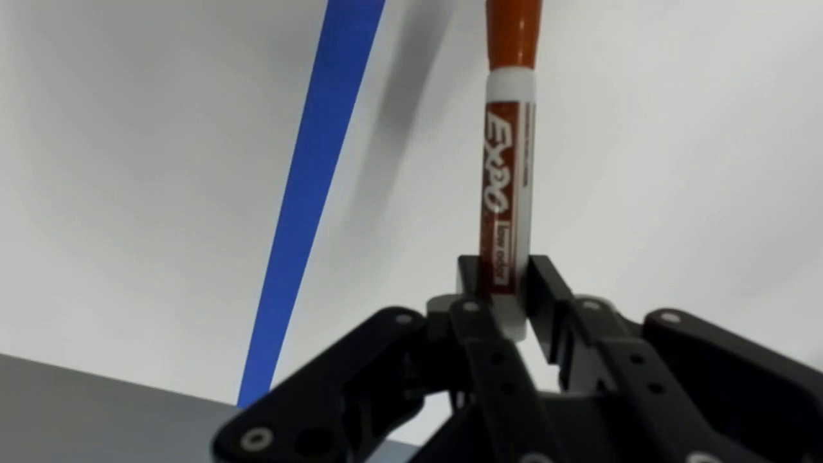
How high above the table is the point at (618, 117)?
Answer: around 0.0 cm
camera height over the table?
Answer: around 23.1 cm
